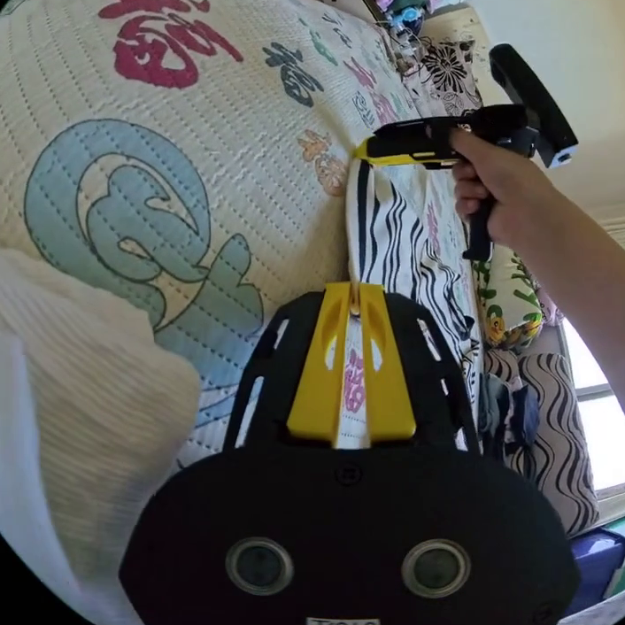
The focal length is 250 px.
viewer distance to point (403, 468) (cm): 5
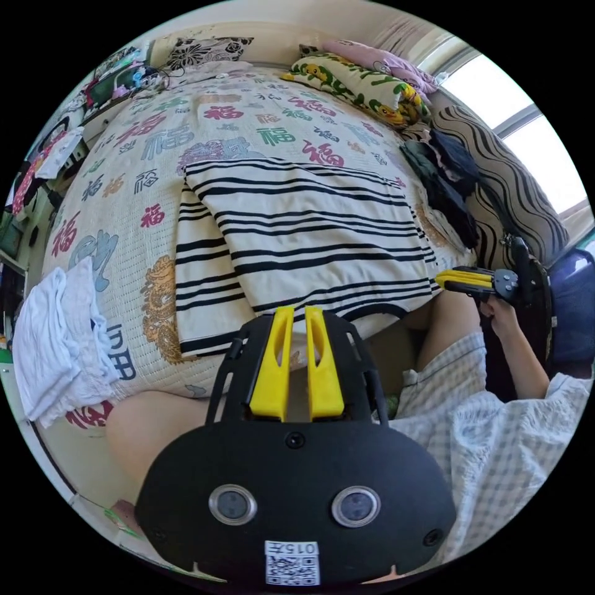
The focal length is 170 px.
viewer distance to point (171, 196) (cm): 23
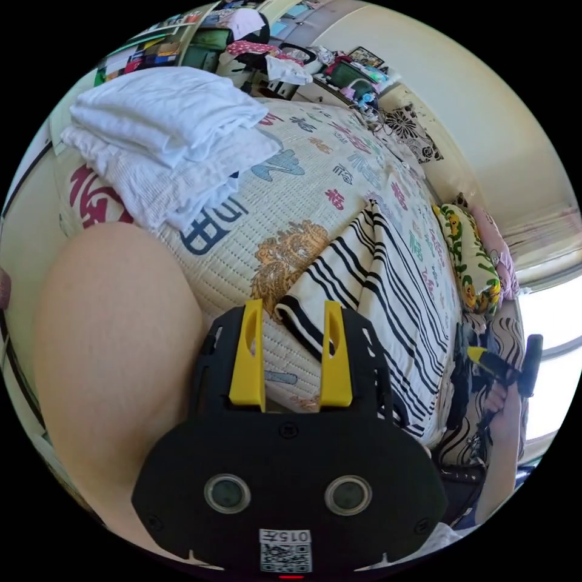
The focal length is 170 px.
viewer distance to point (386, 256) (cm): 29
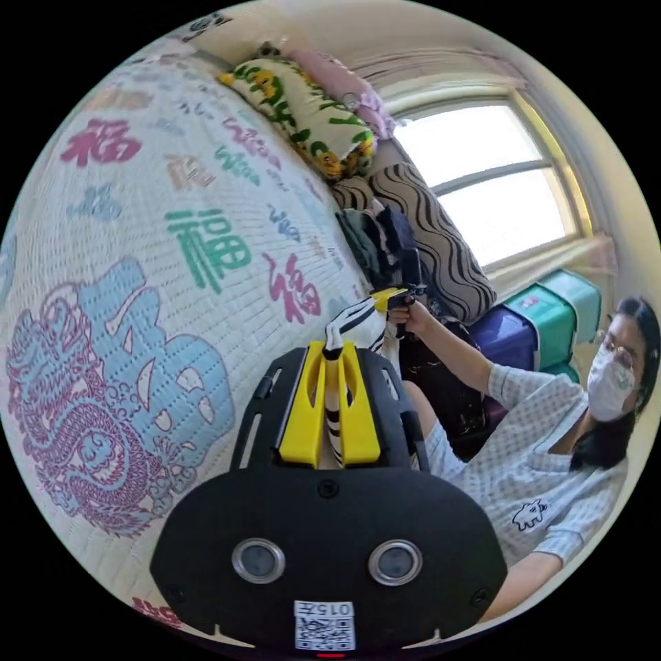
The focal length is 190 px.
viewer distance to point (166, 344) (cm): 11
